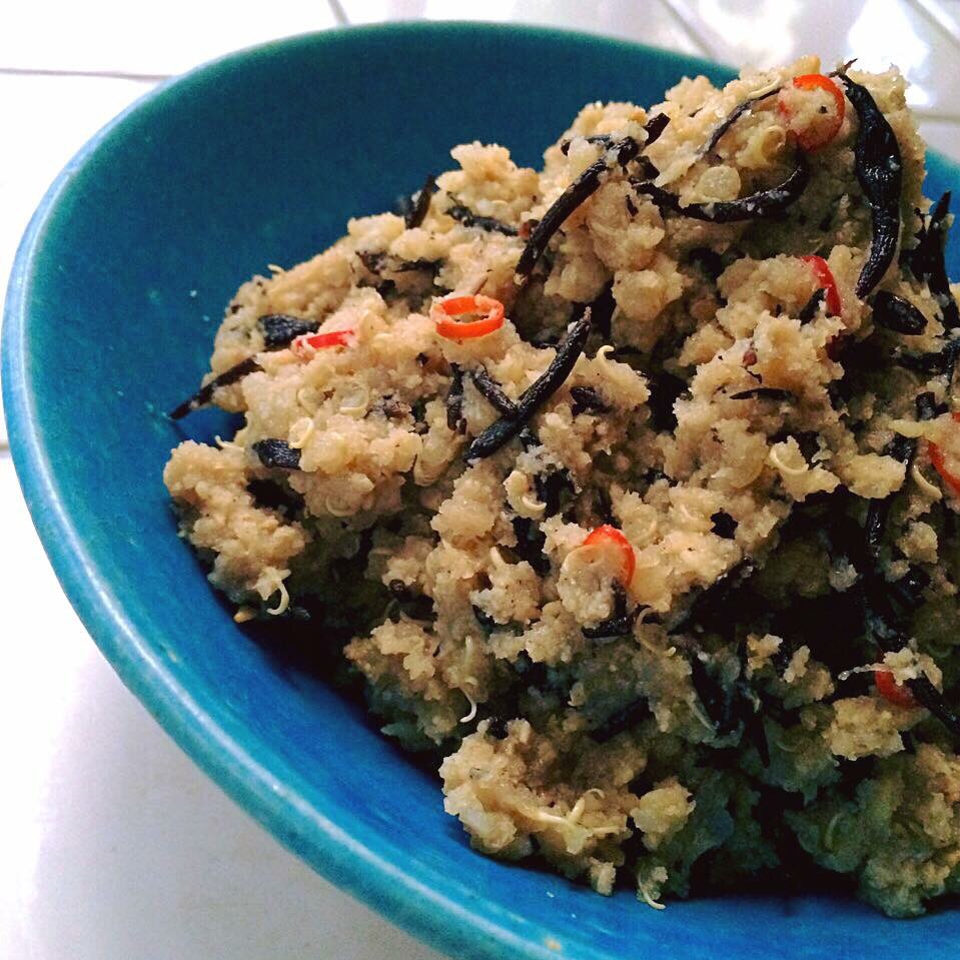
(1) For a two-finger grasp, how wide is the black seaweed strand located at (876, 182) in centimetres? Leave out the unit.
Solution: 0.5
